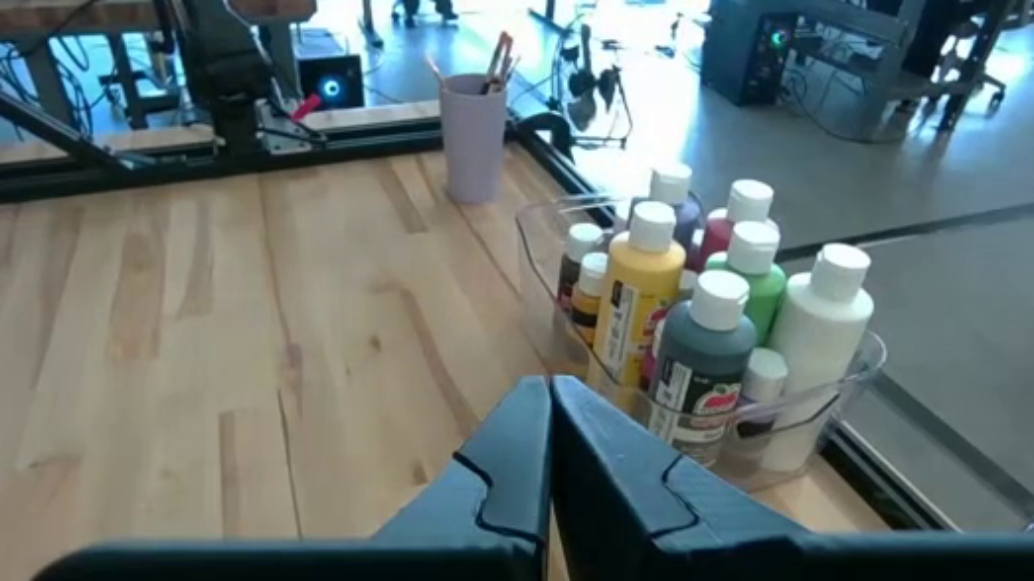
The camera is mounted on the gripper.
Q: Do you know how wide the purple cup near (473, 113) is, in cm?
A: 6.6
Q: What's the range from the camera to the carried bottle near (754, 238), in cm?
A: 37.5
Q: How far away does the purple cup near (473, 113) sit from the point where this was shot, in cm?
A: 68.4
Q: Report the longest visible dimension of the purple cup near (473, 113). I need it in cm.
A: 14.3
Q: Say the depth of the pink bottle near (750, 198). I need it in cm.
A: 42.1
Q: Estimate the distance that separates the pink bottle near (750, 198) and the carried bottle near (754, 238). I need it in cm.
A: 5.7
